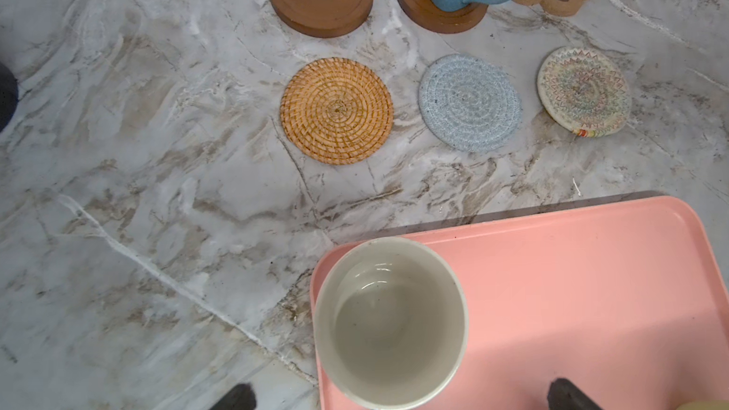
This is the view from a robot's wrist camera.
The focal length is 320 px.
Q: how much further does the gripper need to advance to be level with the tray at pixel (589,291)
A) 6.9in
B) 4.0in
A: A) 6.9in
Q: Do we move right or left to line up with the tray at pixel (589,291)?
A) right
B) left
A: A) right
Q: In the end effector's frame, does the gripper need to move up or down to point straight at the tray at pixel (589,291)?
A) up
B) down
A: B) down
